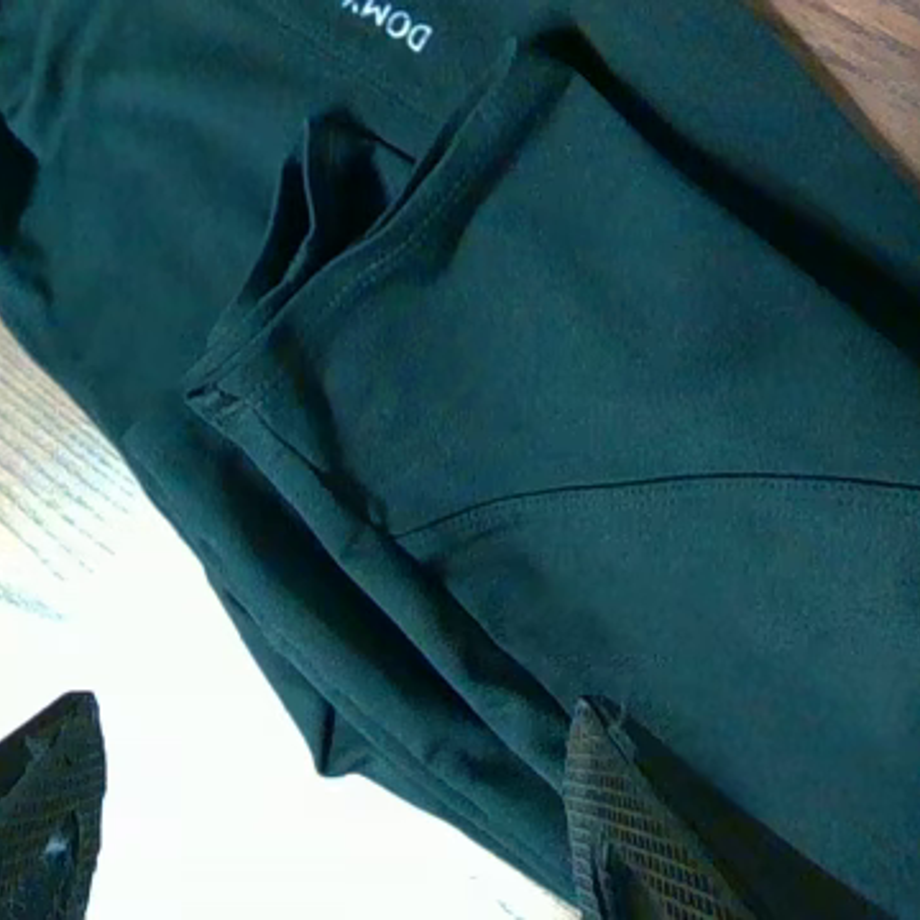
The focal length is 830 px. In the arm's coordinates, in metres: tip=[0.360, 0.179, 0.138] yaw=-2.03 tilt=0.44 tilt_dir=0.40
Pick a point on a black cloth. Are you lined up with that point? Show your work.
Black cloth: pixel (586, 410)
Where the gripper would land: (509, 518)
Gap right in the image: about 0.018 m
Gap up in the image: about 0.030 m
Image right, in the arm's axes = (cos(yaw), sin(yaw)) = (cos(-2.03), sin(-2.03)) = (-0.443, -0.896)
Image up, in the arm's axes = (-sin(yaw), cos(yaw)) = (0.896, -0.443)
Move = gap right * image right + gap up * image up = 0.018 * (-0.443, -0.896) + 0.030 * (0.896, -0.443) = (0.019, -0.029) m
Goal = tip + move = (0.360, 0.179) + (0.019, -0.029) = (0.379, 0.150) m
Length of the move = sqrt(0.019^2 + (-0.029)^2) = 0.035 m
Lined up (within 0.02 m)? 0.035 >= 0.02, so no
